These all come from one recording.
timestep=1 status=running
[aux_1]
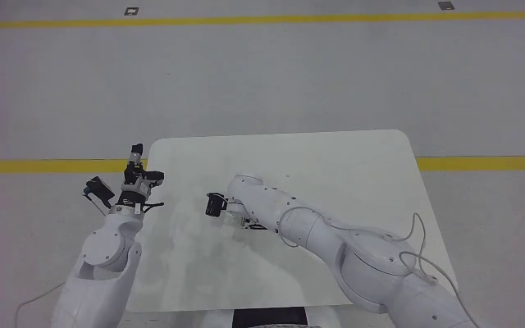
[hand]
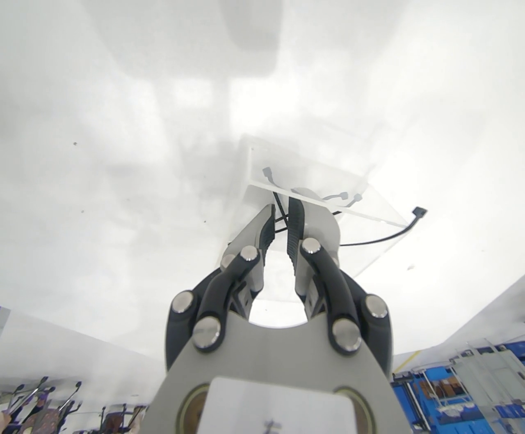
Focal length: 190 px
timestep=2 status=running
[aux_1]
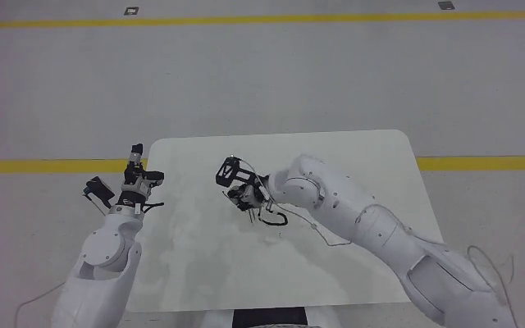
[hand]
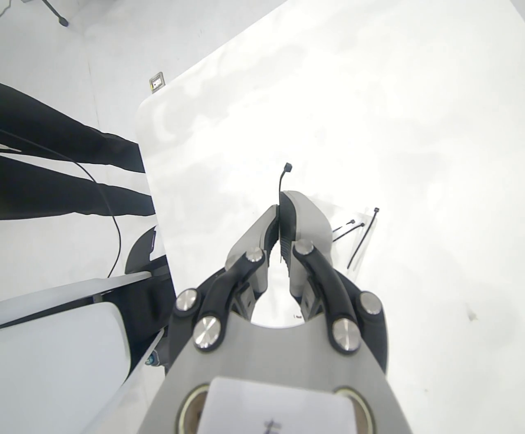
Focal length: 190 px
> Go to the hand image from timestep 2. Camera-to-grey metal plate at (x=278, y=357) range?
Maybe 2.1 inches.
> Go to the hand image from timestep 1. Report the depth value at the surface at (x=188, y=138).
Approximately 3.9 inches.
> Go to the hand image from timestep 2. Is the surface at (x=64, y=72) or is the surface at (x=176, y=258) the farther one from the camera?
The surface at (x=64, y=72) is farther.
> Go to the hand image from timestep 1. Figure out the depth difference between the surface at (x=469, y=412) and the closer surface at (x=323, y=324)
Around 109.7 inches, I think.
